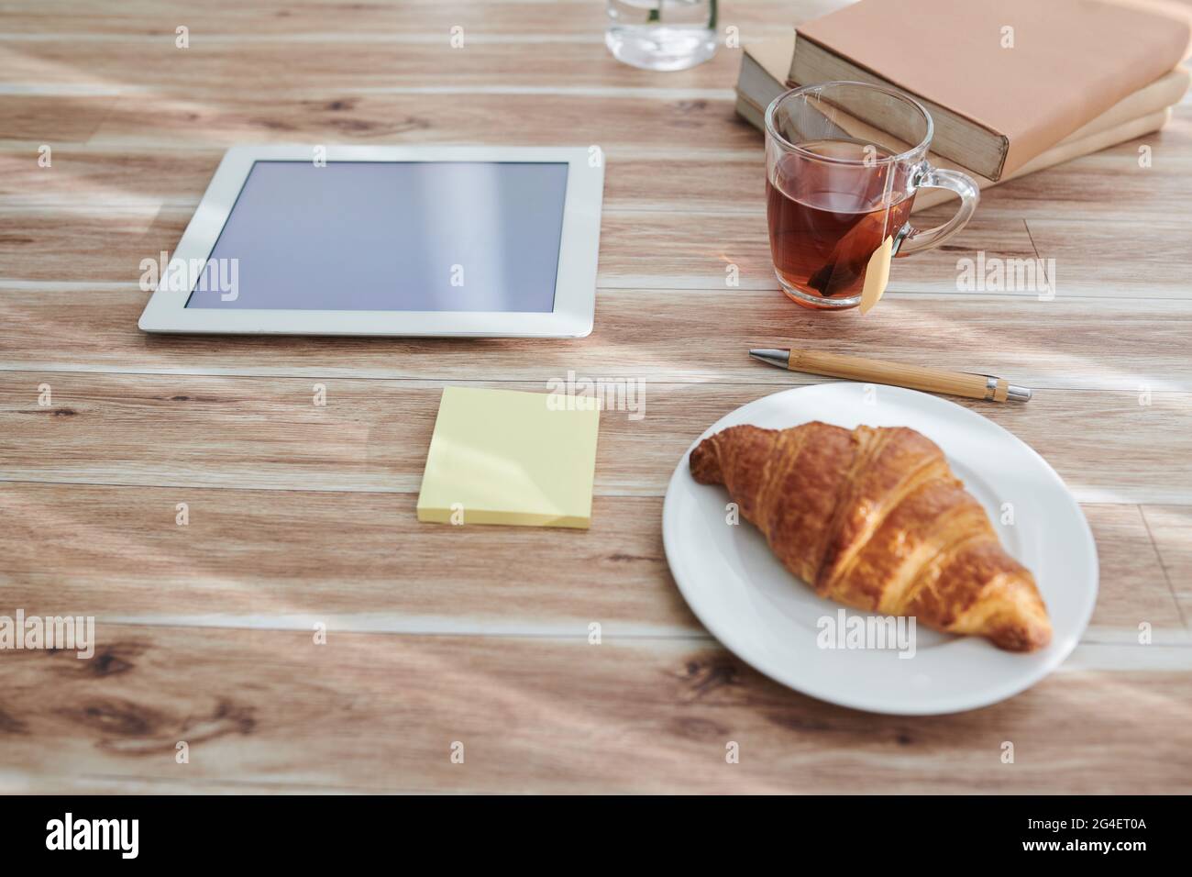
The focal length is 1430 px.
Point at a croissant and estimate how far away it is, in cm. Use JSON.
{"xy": [877, 525], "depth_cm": 59.9}
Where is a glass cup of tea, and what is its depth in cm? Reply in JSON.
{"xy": [849, 185], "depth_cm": 71.4}
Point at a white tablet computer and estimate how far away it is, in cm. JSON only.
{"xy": [390, 242], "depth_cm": 78.9}
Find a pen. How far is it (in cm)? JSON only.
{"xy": [897, 375], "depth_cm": 70.5}
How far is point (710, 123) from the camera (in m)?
0.900
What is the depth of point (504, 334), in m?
0.738
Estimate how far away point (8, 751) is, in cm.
59.5
